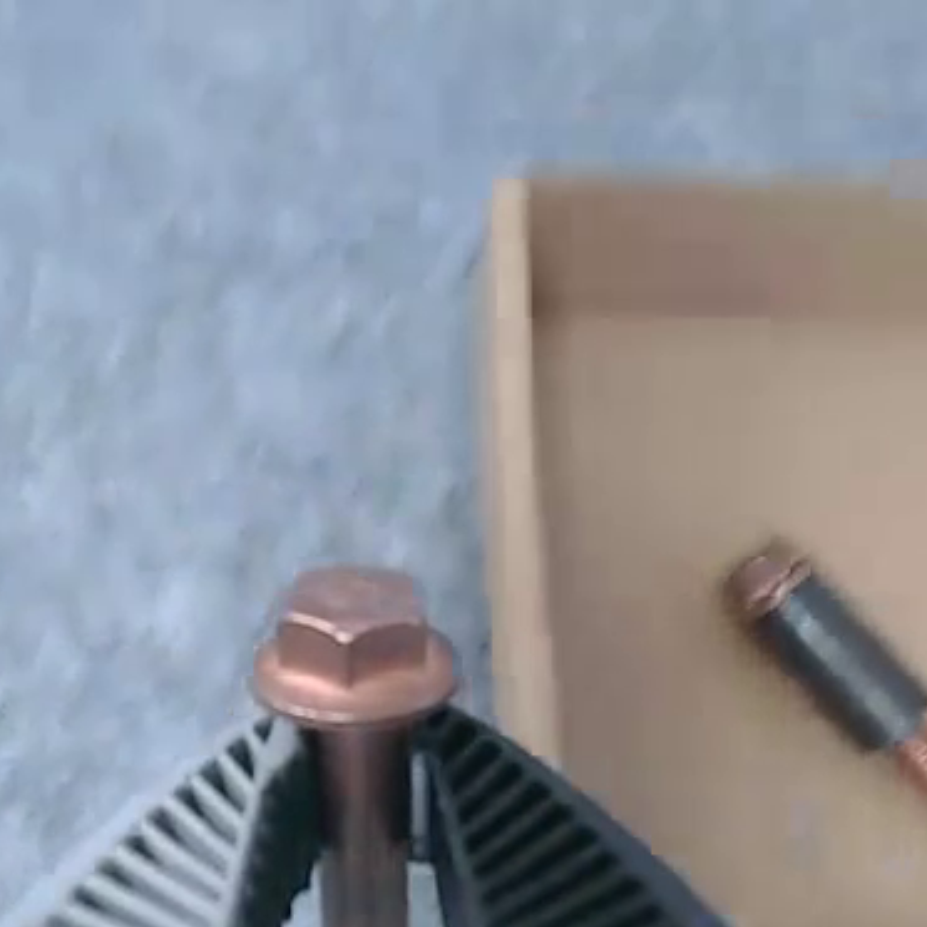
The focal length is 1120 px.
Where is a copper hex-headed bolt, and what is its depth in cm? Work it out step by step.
Position in the image: (796, 615)
Edge pixels: (848, 734), (912, 675)
Size in pixels = sqrt((912 - 848)**2 + (734 - 675)**2) = 87 px
Actual size ~ 1.7 cm
Distance from the camera = focal length * actual size / size in pixels = 1120 * 1.7 / 87 = 21.9 cm
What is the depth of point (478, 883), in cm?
9.5
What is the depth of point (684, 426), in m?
0.24
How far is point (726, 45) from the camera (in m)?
0.28
